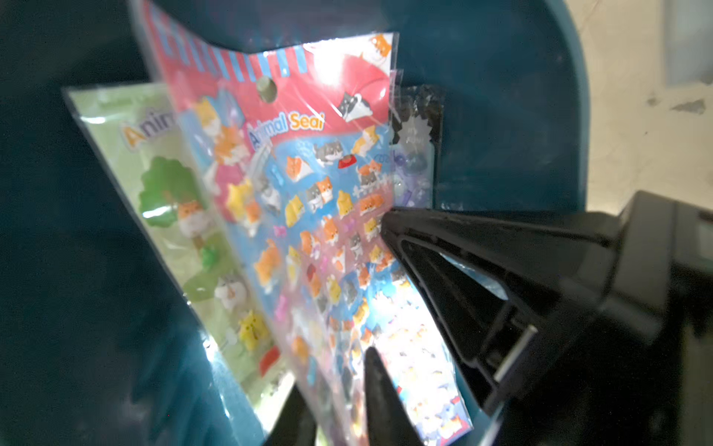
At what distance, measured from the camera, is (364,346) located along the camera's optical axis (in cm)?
13.9

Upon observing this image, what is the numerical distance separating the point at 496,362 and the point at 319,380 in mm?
68

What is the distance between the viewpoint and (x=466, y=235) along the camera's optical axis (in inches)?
3.82

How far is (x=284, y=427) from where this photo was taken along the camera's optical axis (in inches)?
2.39

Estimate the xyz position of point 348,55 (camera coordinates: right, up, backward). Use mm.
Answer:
(2, 65, -107)

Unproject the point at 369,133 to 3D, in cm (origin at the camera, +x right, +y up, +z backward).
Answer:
(1.2, 3.9, -12.3)

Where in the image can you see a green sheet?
(166, 200)

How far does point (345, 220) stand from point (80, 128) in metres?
0.099

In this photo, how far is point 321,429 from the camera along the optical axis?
2.77 inches

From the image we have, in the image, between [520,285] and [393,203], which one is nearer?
[520,285]

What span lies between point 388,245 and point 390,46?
0.291 ft

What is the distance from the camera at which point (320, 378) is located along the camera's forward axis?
8.4 cm

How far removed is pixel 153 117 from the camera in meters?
0.074

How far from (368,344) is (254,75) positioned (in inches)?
5.47

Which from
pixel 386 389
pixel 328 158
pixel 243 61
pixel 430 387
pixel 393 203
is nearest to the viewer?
pixel 386 389

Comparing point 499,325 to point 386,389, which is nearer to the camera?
point 386,389

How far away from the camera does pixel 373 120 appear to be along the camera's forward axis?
0.399 ft

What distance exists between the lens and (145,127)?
74 mm
